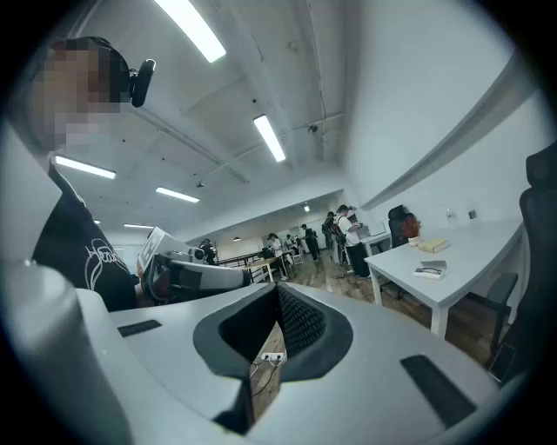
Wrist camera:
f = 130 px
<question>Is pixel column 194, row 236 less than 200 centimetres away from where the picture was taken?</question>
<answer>no</answer>
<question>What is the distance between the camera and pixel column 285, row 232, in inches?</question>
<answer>209.0 inches</answer>
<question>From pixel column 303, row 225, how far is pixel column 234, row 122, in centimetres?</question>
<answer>408.7 centimetres</answer>
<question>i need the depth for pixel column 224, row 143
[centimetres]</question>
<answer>253.7 centimetres</answer>
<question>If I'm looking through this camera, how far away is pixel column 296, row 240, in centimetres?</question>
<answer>513.9 centimetres</answer>
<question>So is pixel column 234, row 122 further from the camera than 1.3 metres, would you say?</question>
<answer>yes</answer>
